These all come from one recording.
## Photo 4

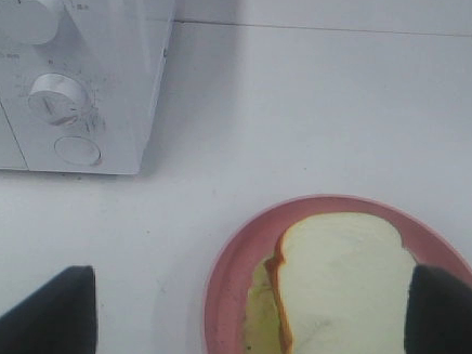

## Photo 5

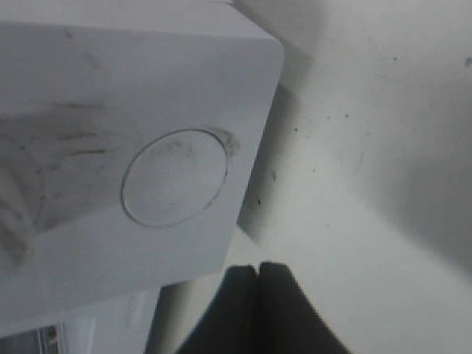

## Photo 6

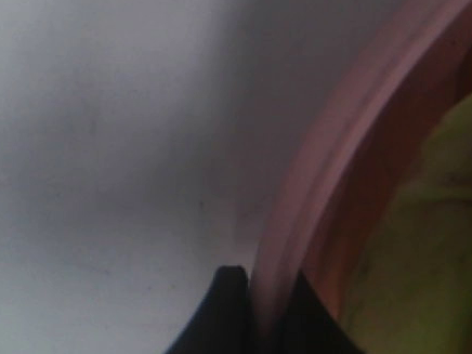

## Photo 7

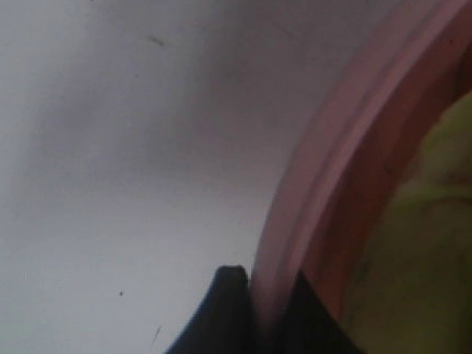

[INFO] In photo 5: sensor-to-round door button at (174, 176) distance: 6 inches.
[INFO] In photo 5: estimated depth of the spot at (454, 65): 5 inches.
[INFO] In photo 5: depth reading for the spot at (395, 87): 6 inches.
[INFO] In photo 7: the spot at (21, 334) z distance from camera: 8 inches.
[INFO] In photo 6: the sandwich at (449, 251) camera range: 4 inches.
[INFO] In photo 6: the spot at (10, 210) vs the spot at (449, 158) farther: The spot at (10, 210).
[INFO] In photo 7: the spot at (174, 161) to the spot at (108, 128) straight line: 1 inch.
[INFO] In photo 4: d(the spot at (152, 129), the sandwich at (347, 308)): 10 inches.
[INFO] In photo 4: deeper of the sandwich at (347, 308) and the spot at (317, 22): The spot at (317, 22).
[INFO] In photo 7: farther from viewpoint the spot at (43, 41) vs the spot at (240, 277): The spot at (43, 41).
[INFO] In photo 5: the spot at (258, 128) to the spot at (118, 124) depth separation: 1 inch.
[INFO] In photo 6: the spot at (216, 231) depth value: 6 inches.
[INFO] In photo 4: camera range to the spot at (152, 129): 21 inches.
